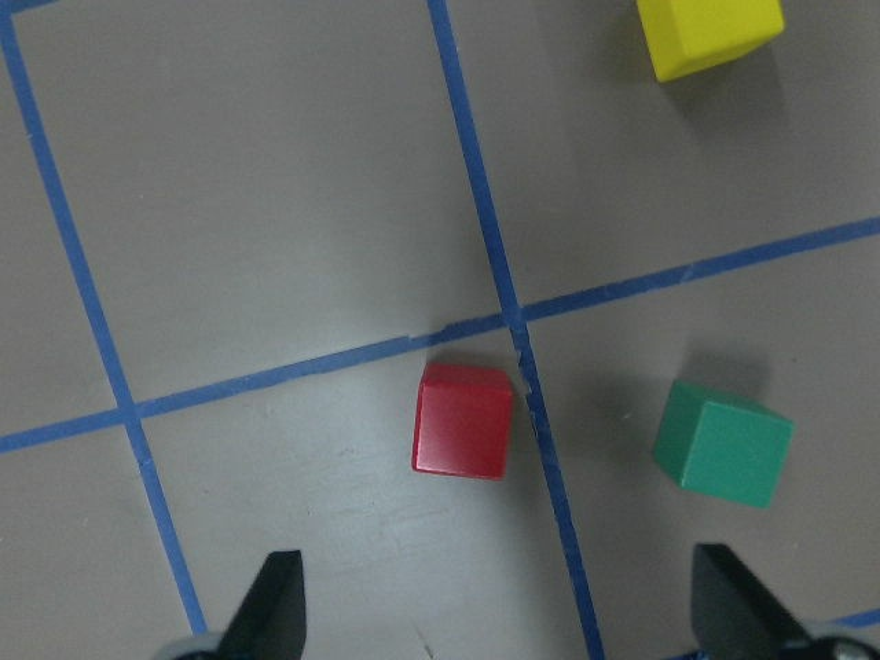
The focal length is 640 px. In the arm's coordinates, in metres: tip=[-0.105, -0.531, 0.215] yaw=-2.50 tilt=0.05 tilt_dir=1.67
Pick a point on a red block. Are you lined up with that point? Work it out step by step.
Red block: at (465, 402)
Going straight down, the gripper lands at: (475, 399)
Gap right in the picture: about -0.006 m
Gap up in the picture: about -0.001 m
Picture right, in the arm's axes = (cos(yaw), sin(yaw)) = (cos(-2.50), sin(-2.50)) = (-0.801, -0.598)
Picture up, in the arm's axes = (-sin(yaw), cos(yaw)) = (0.598, -0.801)
Move = gap right * picture right + gap up * picture up = -0.006 * (-0.801, -0.598) + (-0.001) * (0.598, -0.801) = (0.004, 0.004) m
New position = tip + move = (-0.105, -0.531) + (0.004, 0.004) = (-0.101, -0.527) m
Distance to move = sqrt(0.004^2 + 0.004^2) = 0.006 m
Lined up (within 0.02 m)? 0.006 < 0.02, so yes
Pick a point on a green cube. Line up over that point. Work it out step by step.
Green cube: at (722, 446)
Going straight down, the gripper lands at: (475, 399)
Gap right in the picture: about 0.128 m
Gap up in the picture: about -0.028 m
Picture right, in the arm's axes = (cos(yaw), sin(yaw)) = (cos(-2.50), sin(-2.50)) = (-0.801, -0.598)
Picture up, in the arm's axes = (-sin(yaw), cos(yaw)) = (0.598, -0.801)
Move = gap right * picture right + gap up * picture up = 0.128 * (-0.801, -0.598) + (-0.028) * (0.598, -0.801) = (-0.119, -0.054) m
New position = tip + move = (-0.105, -0.531) + (-0.119, -0.054) = (-0.224, -0.585) m
Distance to move = sqrt((-0.119)^2 + (-0.054)^2) = 0.131 m
Already lined up (within 0.02 m)? 0.131 >= 0.02, so no
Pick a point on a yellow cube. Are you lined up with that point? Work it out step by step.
Yellow cube: at (695, 35)
Going straight down, the gripper lands at: (475, 399)
Gap right in the picture: about 0.107 m
Gap up in the picture: about 0.176 m
Picture right, in the arm's axes = (cos(yaw), sin(yaw)) = (cos(-2.50), sin(-2.50)) = (-0.801, -0.598)
Picture up, in the arm's axes = (-sin(yaw), cos(yaw)) = (0.598, -0.801)
Move = gap right * picture right + gap up * picture up = 0.107 * (-0.801, -0.598) + 0.176 * (0.598, -0.801) = (0.020, -0.205) m
New position = tip + move = (-0.105, -0.531) + (0.020, -0.205) = (-0.085, -0.736) m
Distance to move = sqrt(0.020^2 + (-0.205)^2) = 0.206 m
Lined up (within 0.02 m)? 0.206 >= 0.02, so no
